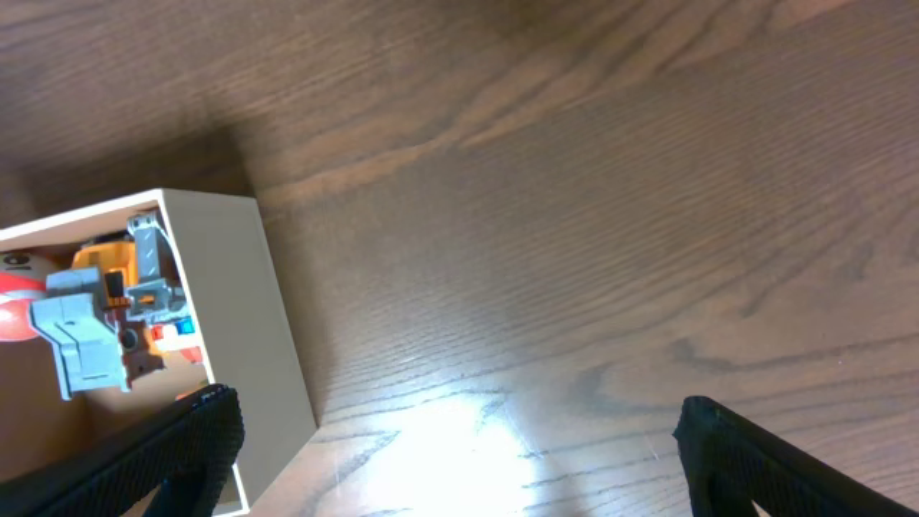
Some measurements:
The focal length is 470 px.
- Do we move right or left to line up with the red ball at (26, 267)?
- Left.
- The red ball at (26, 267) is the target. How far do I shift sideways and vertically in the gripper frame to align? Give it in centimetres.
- Left by 27.8 cm, down by 5.9 cm.
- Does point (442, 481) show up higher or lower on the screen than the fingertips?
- Lower.
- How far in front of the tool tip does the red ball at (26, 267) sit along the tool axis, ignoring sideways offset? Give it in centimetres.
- Around 19.4 cm.
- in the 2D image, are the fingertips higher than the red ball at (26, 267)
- No.
